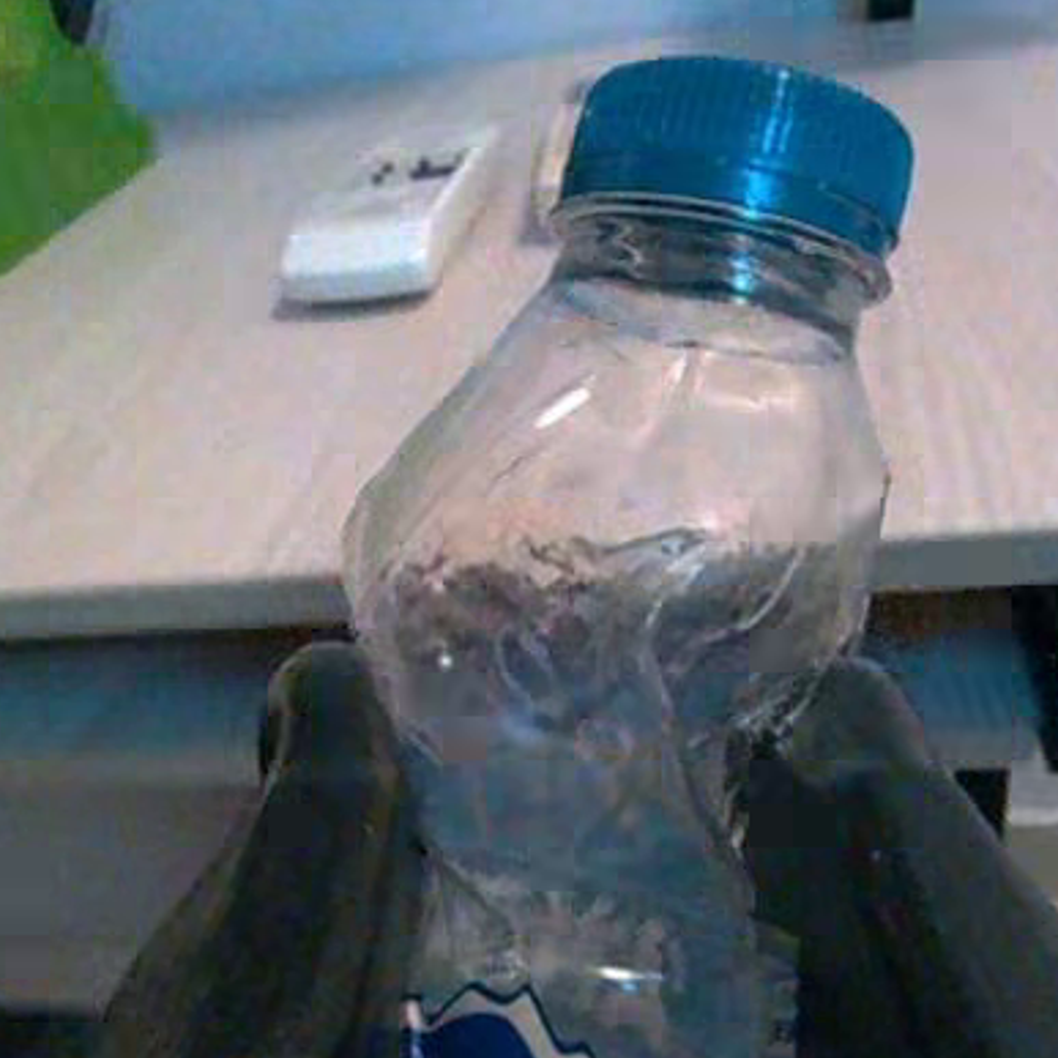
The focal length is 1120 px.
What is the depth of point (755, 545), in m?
0.080
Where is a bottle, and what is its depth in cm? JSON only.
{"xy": [611, 553], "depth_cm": 7.8}
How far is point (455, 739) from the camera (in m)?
0.083
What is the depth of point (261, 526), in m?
0.254
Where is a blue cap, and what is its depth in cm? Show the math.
Position in the image: (750, 138)
Endpoints: (581, 120), (908, 174)
Size in the image = √((908 - 581)² + (174 - 120)²) = 331 px
Real size ≈ 2.3 cm
Depth = focal length · real size / size in the image = 1120 · 2.3 / 331 = 7.8 cm
